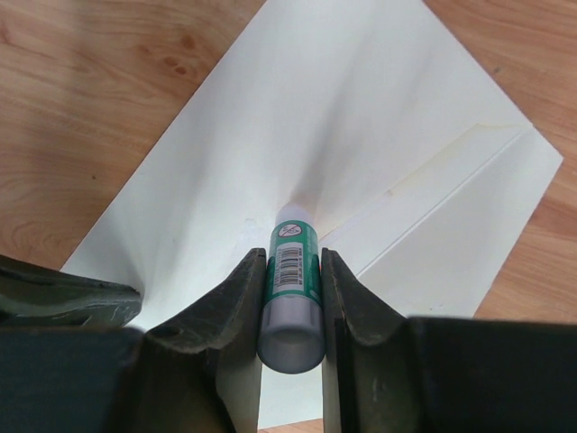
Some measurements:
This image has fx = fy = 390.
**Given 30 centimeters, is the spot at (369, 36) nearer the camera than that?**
Yep.

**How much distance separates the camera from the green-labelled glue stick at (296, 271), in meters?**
Estimated at 0.126 meters.

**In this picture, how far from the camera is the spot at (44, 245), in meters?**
I'd say 0.195 meters.

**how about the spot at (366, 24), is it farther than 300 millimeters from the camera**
Nope.

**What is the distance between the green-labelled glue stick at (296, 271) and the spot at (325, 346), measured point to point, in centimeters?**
I get 2.8 centimeters.

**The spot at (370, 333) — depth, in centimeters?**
About 7.2 centimeters.

